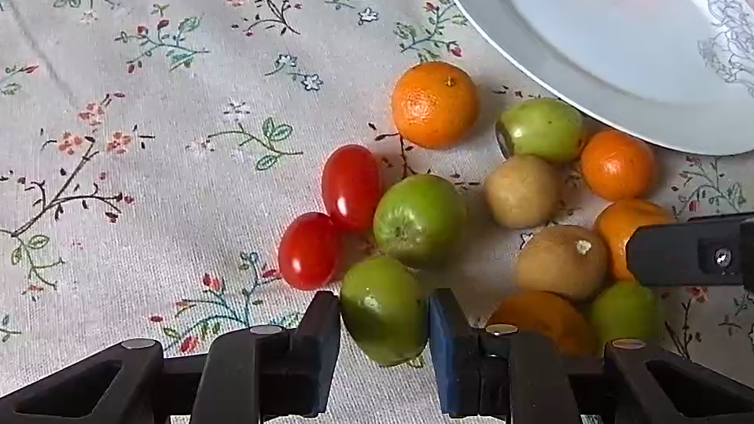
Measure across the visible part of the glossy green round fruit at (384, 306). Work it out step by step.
True span ~ 3.1 cm
Endpoints: (373, 256), (397, 365)
Apparent span = sqrt((397 - 373)**2 + (365 - 256)**2) = 112 px
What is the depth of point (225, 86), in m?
0.226
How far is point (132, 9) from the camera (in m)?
0.243
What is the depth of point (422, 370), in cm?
17.3
